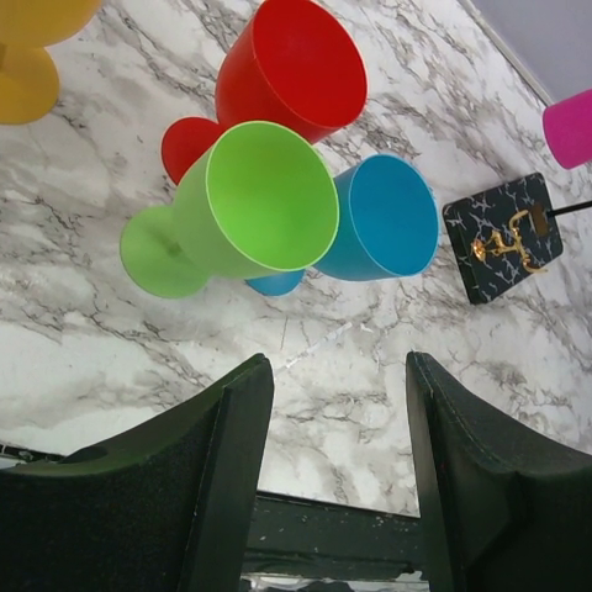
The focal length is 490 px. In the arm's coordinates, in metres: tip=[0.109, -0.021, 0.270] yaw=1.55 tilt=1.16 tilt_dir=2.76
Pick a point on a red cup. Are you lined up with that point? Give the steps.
Red cup: at (292, 73)
Going straight down, the gripper lands at: (118, 373)
Offset right in the image ≈ 0.066 m
Offset up in the image ≈ 0.202 m
Image right, in the arm's axes = (cos(yaw), sin(yaw)) = (cos(1.55), sin(1.55)) = (0.021, 1.000)
Image up, in the arm's axes = (-sin(yaw), cos(yaw)) = (-1.000, 0.021)
Move = offset right * image right + offset up * image up = 0.066 * (0.021, 1.000) + 0.202 * (-1.000, 0.021) = (-0.201, 0.070) m
Target = tip + move = (0.109, -0.021) + (-0.201, 0.070) = (-0.092, 0.049) m
Length of the move = sqrt((-0.201)^2 + 0.070^2) = 0.213 m
Lined up (within 0.02 m)? 0.213 >= 0.02, so no
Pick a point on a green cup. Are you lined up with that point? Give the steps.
Green cup: at (252, 215)
Going straight down, the gripper lands at: (118, 373)
Offset right in the image ≈ 0.053 m
Offset up in the image ≈ 0.105 m
Image right, in the arm's axes = (cos(yaw), sin(yaw)) = (cos(1.55), sin(1.55)) = (0.021, 1.000)
Image up, in the arm's axes = (-sin(yaw), cos(yaw)) = (-1.000, 0.021)
Move = offset right * image right + offset up * image up = 0.053 * (0.021, 1.000) + 0.105 * (-1.000, 0.021) = (-0.104, 0.055) m
Target = tip + move = (0.109, -0.021) + (-0.104, 0.055) = (0.005, 0.034) m
Length of the move = sqrt((-0.104)^2 + 0.055^2) = 0.118 m
Lined up (within 0.02 m)? 0.118 >= 0.02, so no
